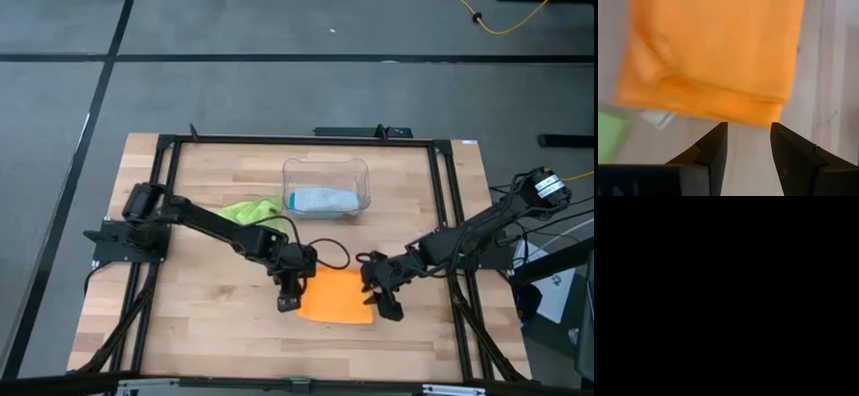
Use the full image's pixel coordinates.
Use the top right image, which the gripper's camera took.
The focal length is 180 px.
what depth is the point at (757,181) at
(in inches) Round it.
roughly 7 in
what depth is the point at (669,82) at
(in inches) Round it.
roughly 5 in
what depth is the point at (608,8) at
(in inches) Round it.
roughly 5 in
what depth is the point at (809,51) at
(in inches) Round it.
roughly 8 in
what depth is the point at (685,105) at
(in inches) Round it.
roughly 5 in
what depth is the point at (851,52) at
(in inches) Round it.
roughly 9 in
